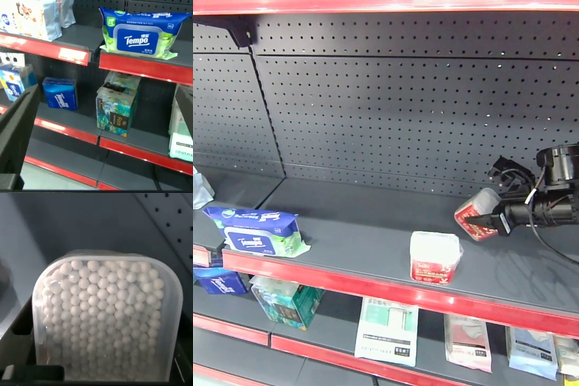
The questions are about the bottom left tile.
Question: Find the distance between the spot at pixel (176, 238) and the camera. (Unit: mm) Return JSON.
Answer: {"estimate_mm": 216}

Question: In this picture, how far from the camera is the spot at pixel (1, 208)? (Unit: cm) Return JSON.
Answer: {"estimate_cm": 21.9}

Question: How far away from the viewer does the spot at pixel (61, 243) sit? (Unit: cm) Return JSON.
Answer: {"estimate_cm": 22.0}

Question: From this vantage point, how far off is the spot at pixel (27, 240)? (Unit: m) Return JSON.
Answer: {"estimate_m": 0.213}

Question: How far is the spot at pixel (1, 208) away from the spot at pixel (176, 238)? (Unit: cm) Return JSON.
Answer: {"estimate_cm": 22.3}

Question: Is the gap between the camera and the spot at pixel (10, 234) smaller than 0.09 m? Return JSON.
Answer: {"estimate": false}

